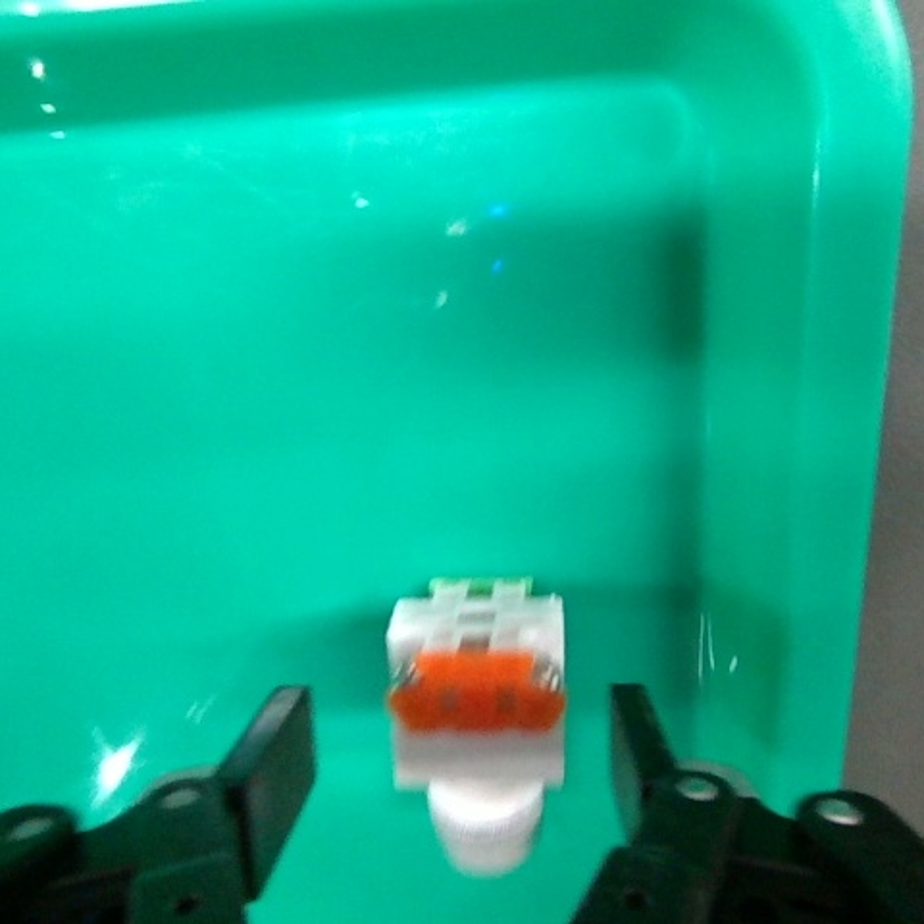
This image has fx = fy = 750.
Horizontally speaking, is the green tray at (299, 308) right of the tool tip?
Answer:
No.
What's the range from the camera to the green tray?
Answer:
15.0 centimeters.
